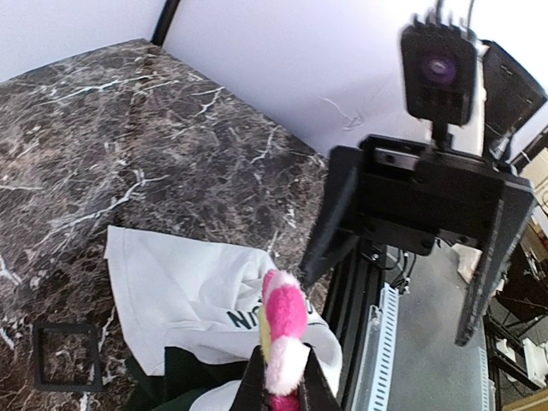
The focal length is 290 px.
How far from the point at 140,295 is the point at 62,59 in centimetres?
54.0

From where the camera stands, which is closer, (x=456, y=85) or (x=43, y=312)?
(x=456, y=85)

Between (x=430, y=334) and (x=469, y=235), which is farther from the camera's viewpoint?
(x=430, y=334)

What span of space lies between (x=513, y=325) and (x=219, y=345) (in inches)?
149.05

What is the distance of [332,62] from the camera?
2.109 feet

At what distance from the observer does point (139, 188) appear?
0.397m

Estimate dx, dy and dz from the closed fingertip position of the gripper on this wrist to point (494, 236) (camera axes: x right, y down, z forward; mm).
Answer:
(100, -39, 14)

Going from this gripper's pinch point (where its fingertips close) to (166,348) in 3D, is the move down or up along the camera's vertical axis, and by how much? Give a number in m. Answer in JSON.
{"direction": "down", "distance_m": 0.097}

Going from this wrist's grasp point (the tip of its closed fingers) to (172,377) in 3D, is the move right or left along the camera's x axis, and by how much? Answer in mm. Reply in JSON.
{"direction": "left", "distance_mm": 99}

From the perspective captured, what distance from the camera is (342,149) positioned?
16.6 centimetres

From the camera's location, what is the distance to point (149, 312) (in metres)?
0.294

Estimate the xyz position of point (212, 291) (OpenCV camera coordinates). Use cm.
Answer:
(-6.9, 10.7, 34.3)

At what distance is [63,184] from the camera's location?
0.332 metres

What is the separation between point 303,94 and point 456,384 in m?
0.771

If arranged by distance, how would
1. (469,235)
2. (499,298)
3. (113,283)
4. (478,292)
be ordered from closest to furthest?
(478,292) → (469,235) → (113,283) → (499,298)

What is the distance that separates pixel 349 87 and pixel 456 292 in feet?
1.973

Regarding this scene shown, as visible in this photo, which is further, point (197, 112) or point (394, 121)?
point (394, 121)

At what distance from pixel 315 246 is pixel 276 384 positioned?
0.077 metres

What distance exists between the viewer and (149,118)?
0.499 m

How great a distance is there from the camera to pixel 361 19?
22.02 inches

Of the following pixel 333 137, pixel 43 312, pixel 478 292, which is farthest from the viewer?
pixel 333 137

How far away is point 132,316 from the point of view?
11.11 inches

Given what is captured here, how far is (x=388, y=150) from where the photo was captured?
16.9cm

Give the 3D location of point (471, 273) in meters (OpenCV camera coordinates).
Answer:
(0.575, 0.199, 0.688)

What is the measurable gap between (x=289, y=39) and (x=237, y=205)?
1.485 feet

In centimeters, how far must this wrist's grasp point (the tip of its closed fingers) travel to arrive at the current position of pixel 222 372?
21.7

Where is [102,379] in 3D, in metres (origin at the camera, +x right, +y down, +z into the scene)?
(-0.163, 0.171, 0.219)
